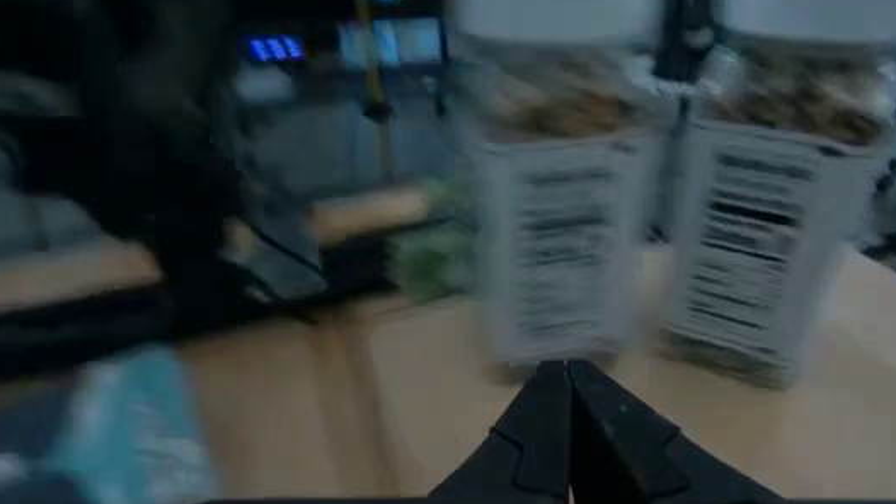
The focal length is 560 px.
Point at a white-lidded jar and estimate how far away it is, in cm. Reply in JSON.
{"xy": [552, 114], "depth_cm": 12.0}
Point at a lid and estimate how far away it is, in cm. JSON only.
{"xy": [511, 11], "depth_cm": 11.3}
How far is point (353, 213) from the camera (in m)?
0.566
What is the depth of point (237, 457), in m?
0.323
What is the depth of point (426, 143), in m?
2.868
